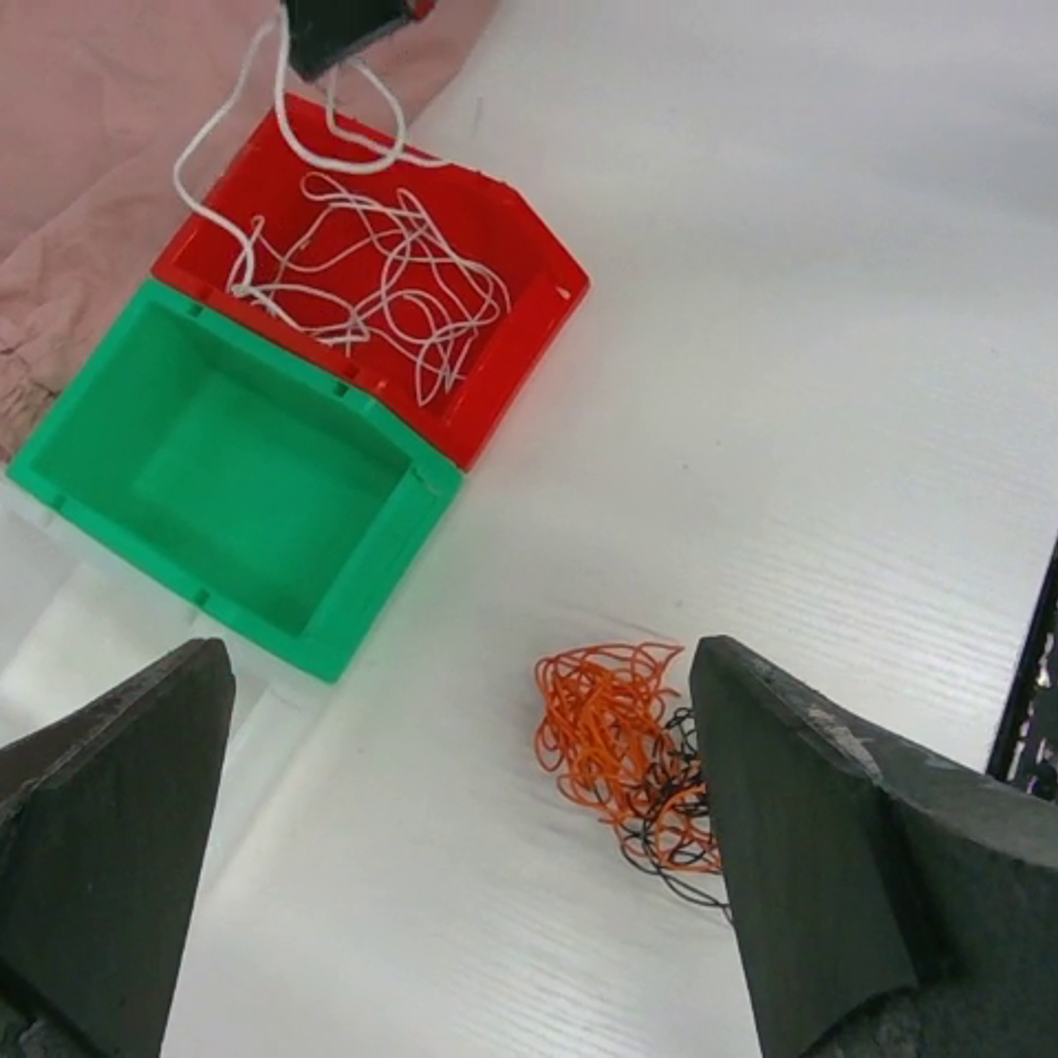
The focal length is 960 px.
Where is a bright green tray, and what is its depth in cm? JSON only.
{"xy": [232, 468], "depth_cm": 52.0}
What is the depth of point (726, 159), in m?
0.525
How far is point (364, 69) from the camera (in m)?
0.551
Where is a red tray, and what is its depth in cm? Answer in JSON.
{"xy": [492, 225], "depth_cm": 48.0}
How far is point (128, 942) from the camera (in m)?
0.103
